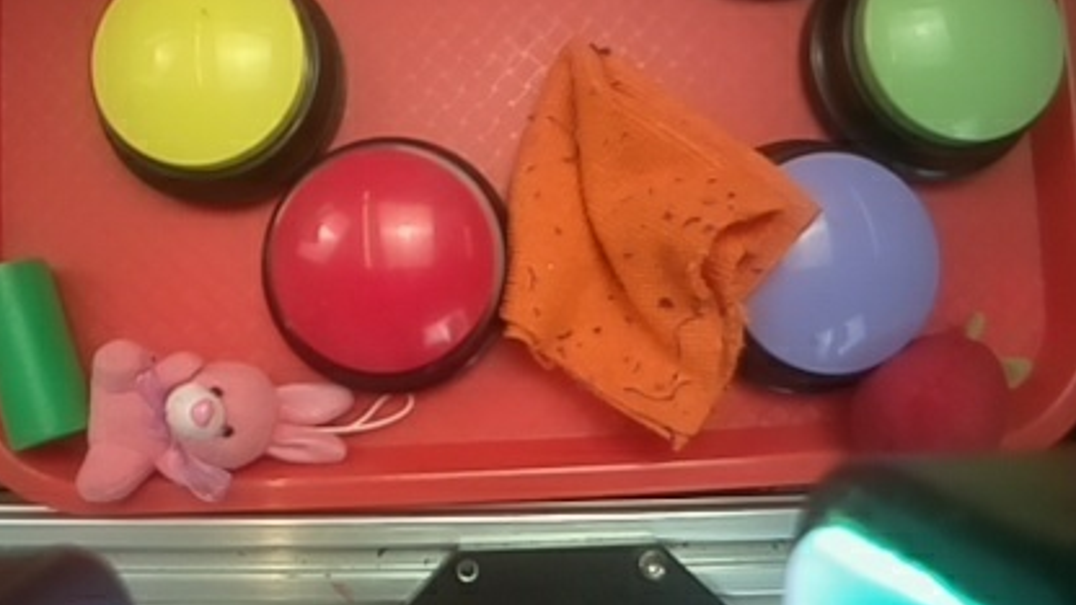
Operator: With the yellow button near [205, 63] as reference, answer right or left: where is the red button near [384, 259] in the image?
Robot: right
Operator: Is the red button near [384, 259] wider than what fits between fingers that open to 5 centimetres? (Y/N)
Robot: Y.
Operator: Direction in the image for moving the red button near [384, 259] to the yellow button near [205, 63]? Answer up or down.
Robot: up
